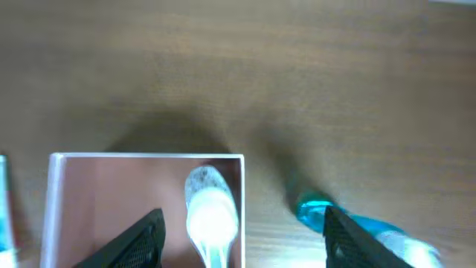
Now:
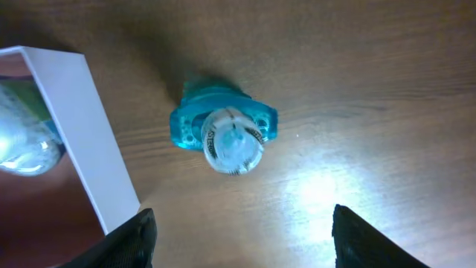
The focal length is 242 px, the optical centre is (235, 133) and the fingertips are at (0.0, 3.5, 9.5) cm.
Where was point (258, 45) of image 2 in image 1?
[359, 176]
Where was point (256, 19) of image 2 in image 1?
[360, 157]
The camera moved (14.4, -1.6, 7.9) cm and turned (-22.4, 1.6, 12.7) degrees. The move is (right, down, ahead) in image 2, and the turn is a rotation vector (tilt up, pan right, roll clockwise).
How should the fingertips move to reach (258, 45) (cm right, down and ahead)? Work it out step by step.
Match in image 1: (359, 176)
Lens distortion: small
Without the rotation = (359, 176) rotated by (22.4, -1.6, -12.7) degrees = (350, 53)
Disparity in x = 350 - 258 = 92 px
Pixels from centre = 350 - 235 = 115 px
Depth = (focal length × move right - pixels from centre × move ahead) / disparity = (242 × 14.4 - 115 × 7.9) / 92 = (3484.8 - 908.5) / 92 = 2576.3 / 92 = 28.0 cm
Right of the camera = (x - centre x) × depth / focal length = (258 - 235) × 28.0 / 242 = 2.7 cm
Down from the camera = (y - centre y) × depth / focal length = (45 - 133) × 28.0 / 242 = -10.2 cm
From the fingertips = (right, down, depth) - fingertips = (2.7, -10.2, 28.0) - (0.0, 3.5, 9.5) = (2.7, -13.7, 18.5) cm
If I closed now, would that point be between the fingertips? no
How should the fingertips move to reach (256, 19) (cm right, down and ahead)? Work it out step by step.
Match in image 1: (360, 157)
Lens distortion: small
Without the rotation = (360, 157) rotated by (22.4, -1.6, -12.7) degrees = (350, 32)
Disparity in x = 350 - 256 = 94 px
Pixels from centre = 350 - 235 = 115 px
Depth = (focal length × move right - pixels from centre × move ahead) / disparity = (242 × 14.4 - 115 × 7.9) / 94 = (3484.8 - 908.5) / 94 = 2576.3 / 94 = 27.4 cm
Right of the camera = (x - centre x) × depth / focal length = (256 - 235) × 27.4 / 242 = 2.4 cm
Down from the camera = (y - centre y) × depth / focal length = (19 - 133) × 27.4 / 242 = -12.9 cm
From the fingertips = (right, down, depth) - fingertips = (2.4, -12.9, 27.4) - (0.0, 3.5, 9.5) = (2.4, -16.4, 17.9) cm
If I closed now, would that point be between the fingertips? no
